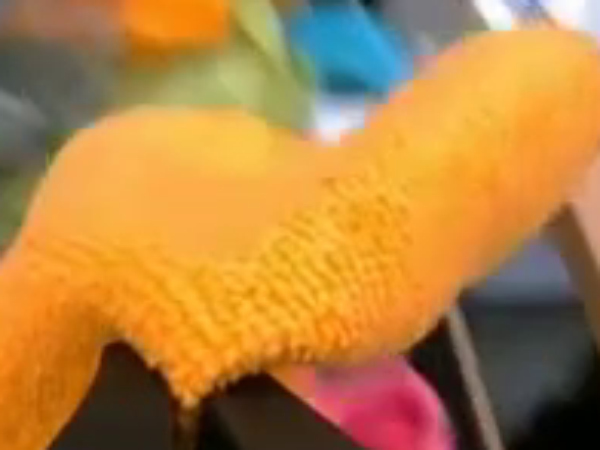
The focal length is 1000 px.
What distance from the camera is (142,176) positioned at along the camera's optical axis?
11.8 centimetres

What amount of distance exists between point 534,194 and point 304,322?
1.45 inches

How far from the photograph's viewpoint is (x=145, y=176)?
4.66 inches

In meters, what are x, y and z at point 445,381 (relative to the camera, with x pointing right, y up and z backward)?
(0.069, -0.079, -0.528)

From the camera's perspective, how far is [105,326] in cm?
10.1

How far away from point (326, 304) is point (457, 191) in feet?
0.07

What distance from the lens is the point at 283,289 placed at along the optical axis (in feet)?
0.33

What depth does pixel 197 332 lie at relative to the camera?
0.10 m

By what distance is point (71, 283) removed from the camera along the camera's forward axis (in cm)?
10.2

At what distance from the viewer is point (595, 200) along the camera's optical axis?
2.065 ft

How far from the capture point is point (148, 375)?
0.09 metres

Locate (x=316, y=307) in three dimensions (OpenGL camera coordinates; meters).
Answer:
(0.001, -0.008, -0.101)

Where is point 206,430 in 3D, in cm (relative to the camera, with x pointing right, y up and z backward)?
(-0.8, -1.8, -8.6)

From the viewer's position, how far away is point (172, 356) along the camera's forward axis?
3.73 inches

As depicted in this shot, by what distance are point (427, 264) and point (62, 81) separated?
13.70 inches

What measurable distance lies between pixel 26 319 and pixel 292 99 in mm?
411
